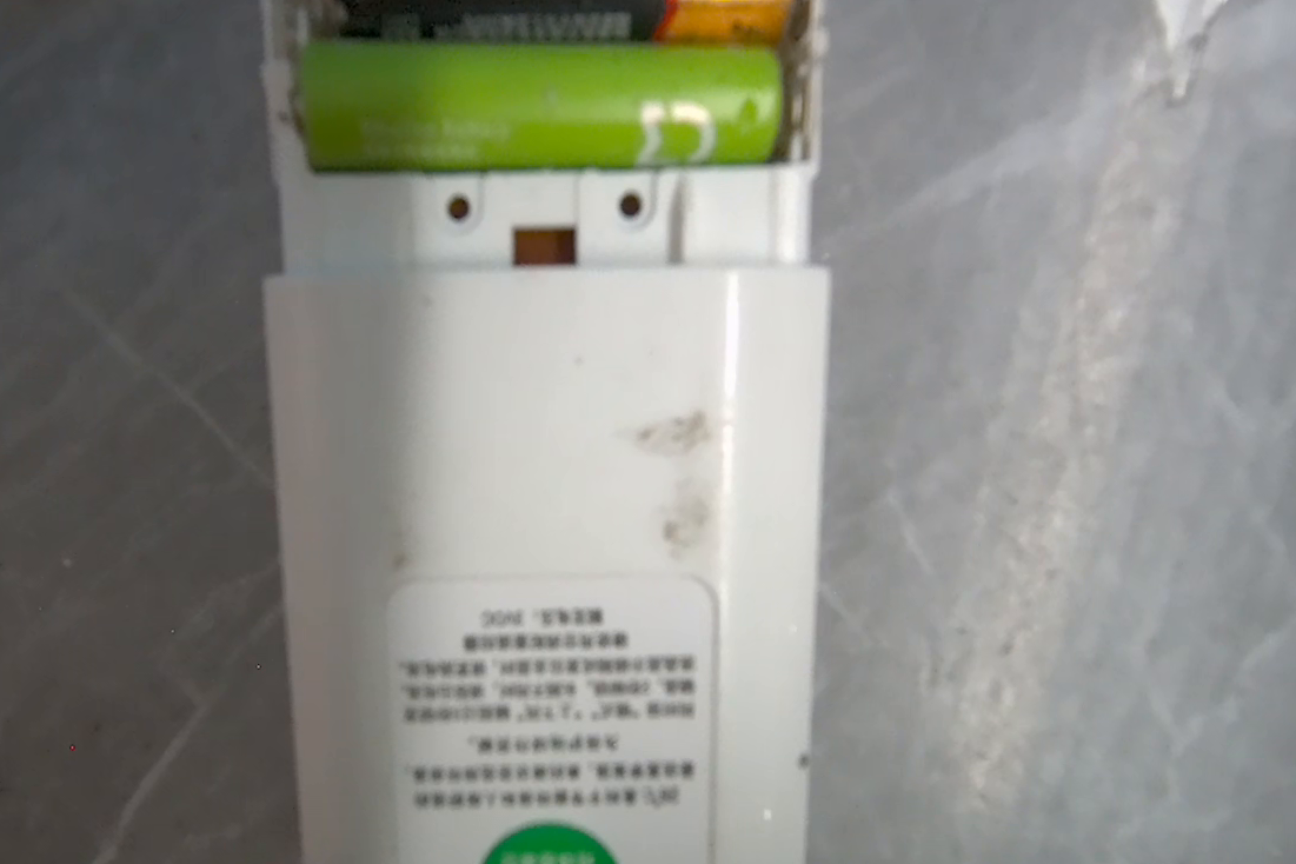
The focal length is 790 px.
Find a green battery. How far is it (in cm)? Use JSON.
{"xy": [401, 105], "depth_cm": 7.1}
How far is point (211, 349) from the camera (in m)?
0.096
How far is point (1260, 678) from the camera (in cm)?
8.6
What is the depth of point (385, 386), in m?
0.073
